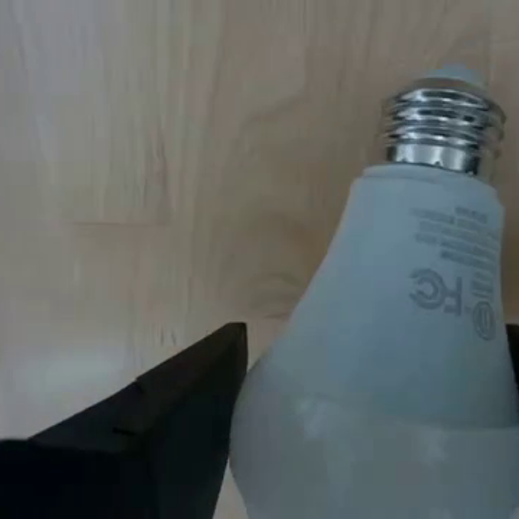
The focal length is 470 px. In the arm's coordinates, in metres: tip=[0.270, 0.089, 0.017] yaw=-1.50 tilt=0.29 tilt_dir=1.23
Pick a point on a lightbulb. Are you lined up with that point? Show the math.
Lightbulb: at (400, 346)
Where the gripper would land: (374, 344)
Offset right in the picture ≈ 0.010 m
Offset up in the picture ≈ 0.013 m
Picture right, in the arm's axes = (cos(yaw), sin(yaw)) = (cos(-1.50), sin(-1.50)) = (0.071, -0.997)
Picture up, in the arm's axes = (-sin(yaw), cos(yaw)) = (0.997, 0.071)
Move = offset right × picture right + offset up × picture up = 0.010 × (0.071, -0.997) + 0.013 × (0.997, 0.071) = (0.014, -0.009) m
New position = tip + move = (0.270, 0.089) + (0.014, -0.009) = (0.284, 0.080) m
Distance to move = √(0.014² + (-0.009)²) = 0.017 m
Lined up (within 0.02 m)? 0.017 < 0.02, so yes
